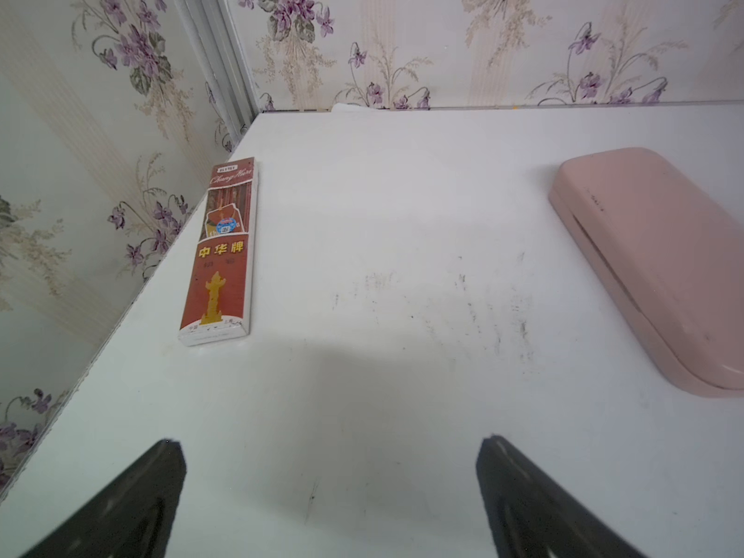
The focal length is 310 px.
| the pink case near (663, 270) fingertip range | 21 centimetres |
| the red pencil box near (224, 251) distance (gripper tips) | 20 centimetres |
